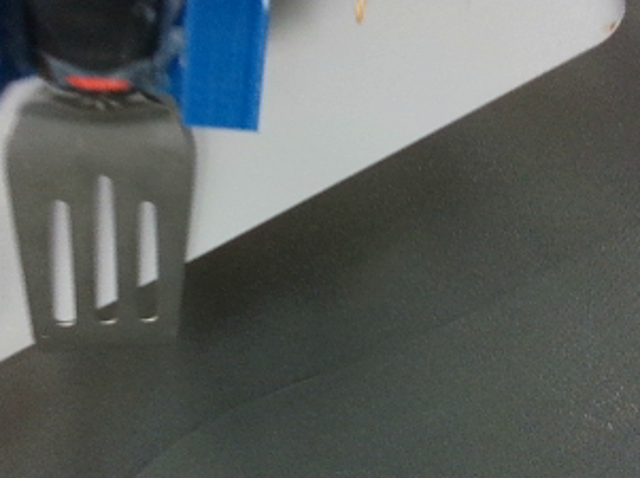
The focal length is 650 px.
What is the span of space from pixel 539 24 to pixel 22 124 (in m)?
0.125

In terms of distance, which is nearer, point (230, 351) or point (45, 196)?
point (45, 196)

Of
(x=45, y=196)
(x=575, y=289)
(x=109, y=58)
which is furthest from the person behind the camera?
(x=575, y=289)

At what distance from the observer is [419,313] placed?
337 mm

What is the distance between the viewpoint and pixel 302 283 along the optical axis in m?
0.379

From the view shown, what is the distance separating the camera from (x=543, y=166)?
36.2cm

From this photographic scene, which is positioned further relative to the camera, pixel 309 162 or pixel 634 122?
pixel 634 122

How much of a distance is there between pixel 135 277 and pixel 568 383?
0.630 feet

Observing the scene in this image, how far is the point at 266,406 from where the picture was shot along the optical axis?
0.338m

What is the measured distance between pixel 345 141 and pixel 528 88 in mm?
269

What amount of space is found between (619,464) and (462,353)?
0.083 meters

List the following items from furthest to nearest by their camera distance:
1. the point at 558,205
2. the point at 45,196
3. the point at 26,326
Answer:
the point at 558,205, the point at 26,326, the point at 45,196

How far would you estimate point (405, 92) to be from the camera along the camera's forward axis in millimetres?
166

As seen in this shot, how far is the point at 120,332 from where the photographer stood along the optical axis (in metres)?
0.205

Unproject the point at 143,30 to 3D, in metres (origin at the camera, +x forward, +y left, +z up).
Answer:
(0.101, 0.027, 0.032)

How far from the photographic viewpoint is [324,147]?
174mm

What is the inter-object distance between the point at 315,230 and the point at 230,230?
213mm

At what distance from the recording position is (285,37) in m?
0.149

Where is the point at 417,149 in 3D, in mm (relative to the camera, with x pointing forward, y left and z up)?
(407, -61, 56)

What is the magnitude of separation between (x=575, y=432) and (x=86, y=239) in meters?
0.207

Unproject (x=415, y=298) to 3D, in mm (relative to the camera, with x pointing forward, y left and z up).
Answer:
(344, -51, -32)

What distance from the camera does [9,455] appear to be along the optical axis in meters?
0.407
